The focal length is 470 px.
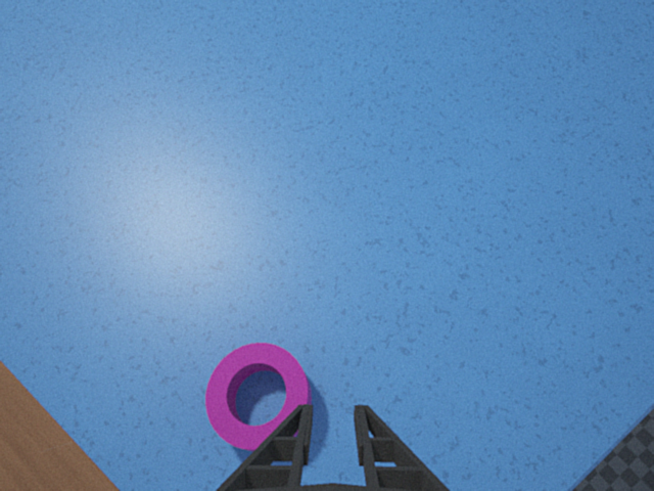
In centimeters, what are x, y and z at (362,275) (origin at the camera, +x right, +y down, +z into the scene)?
(2.2, 1.9, 29.4)

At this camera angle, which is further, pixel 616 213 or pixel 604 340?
pixel 616 213

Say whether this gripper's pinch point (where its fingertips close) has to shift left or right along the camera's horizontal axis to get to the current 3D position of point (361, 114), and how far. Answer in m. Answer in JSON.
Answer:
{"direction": "right", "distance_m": 0.024}

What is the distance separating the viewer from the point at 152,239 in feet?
1.04

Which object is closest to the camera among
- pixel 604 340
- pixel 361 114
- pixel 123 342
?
pixel 604 340

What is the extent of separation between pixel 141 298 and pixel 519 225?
246 millimetres

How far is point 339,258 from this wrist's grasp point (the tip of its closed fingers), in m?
0.15

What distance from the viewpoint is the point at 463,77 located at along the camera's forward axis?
362 mm

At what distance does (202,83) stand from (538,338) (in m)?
0.31

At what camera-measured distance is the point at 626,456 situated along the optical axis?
96.6 centimetres

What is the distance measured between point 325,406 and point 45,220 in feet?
0.77

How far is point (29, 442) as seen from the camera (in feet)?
0.86

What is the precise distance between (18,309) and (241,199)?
15.8 centimetres

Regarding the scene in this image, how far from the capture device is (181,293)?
298 millimetres

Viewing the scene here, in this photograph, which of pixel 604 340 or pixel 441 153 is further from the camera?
pixel 441 153

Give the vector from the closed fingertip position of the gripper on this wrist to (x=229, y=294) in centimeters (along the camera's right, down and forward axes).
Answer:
(-6.3, -2.4, 14.3)

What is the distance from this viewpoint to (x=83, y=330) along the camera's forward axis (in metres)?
0.29

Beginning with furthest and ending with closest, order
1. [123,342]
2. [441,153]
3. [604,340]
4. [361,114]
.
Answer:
1. [361,114]
2. [441,153]
3. [123,342]
4. [604,340]

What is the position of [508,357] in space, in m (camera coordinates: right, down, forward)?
(0.102, 0.063, 0.264)

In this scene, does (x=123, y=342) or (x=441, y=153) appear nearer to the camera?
(x=123, y=342)

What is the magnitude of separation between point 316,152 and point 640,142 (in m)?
0.22

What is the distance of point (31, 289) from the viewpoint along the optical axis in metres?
0.31

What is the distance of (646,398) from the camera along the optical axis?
0.25m

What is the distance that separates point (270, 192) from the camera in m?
0.33

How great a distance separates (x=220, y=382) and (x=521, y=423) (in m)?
0.16

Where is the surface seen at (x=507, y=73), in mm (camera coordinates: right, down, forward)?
(139, -132, 361)
